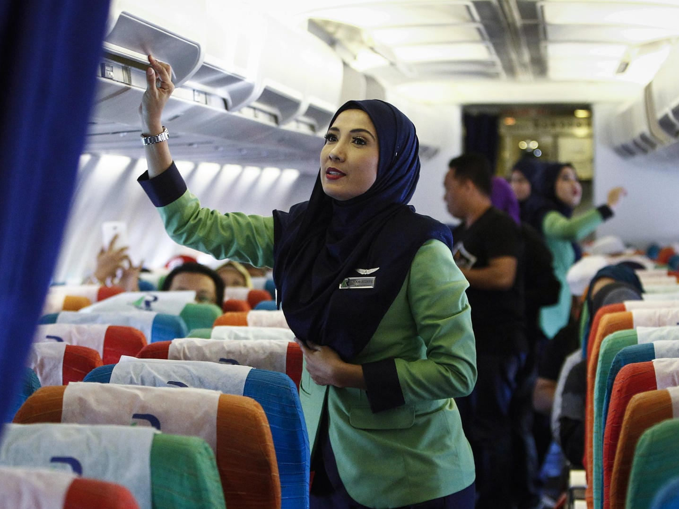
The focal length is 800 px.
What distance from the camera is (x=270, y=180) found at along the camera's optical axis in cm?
872

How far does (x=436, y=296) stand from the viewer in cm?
174

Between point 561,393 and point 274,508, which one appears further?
point 561,393

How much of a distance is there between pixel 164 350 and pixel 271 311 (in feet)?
4.54

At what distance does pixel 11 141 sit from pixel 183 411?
2.90 ft

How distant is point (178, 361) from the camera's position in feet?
6.66

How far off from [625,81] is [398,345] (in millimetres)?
10887

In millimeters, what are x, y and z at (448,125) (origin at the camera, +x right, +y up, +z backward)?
(1855, 2206, -13569)

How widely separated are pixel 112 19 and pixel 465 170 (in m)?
1.99

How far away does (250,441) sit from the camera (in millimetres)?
1628

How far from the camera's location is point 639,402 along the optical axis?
1816mm

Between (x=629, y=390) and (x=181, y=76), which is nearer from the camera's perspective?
(x=629, y=390)

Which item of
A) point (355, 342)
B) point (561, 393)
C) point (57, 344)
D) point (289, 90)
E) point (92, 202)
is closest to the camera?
point (355, 342)

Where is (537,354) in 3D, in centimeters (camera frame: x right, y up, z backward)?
(128, -65, -517)

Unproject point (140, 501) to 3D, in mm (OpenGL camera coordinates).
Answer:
(-347, -431, -1385)

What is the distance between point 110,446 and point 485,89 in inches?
483

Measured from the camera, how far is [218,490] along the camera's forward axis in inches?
54.1

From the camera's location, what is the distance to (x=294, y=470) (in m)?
1.85

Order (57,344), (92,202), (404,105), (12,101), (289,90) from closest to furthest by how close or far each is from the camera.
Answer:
(12,101) → (57,344) → (289,90) → (92,202) → (404,105)

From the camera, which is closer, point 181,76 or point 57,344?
point 57,344

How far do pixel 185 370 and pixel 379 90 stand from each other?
752 centimetres

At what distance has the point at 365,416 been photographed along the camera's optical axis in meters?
1.83

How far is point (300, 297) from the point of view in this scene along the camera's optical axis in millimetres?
1871
